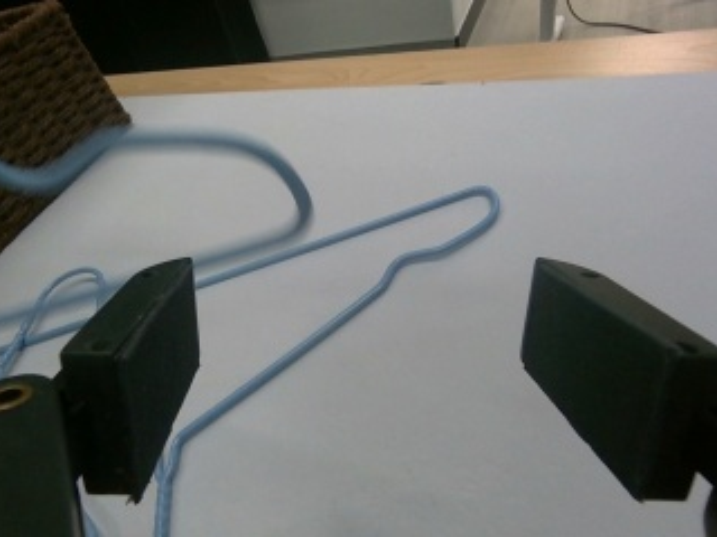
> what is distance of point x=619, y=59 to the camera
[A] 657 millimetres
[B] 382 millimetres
B
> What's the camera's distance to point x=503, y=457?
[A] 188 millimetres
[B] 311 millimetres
A
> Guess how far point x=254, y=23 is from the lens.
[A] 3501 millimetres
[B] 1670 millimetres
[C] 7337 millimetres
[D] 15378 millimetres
B
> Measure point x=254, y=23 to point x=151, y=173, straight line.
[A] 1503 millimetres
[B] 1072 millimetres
A
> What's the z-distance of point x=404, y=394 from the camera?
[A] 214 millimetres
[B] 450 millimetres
A
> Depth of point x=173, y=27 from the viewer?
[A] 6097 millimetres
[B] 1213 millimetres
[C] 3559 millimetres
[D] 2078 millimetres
B
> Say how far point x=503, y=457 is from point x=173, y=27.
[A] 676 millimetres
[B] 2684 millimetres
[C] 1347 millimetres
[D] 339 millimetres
C
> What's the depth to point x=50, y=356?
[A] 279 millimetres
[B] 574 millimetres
A
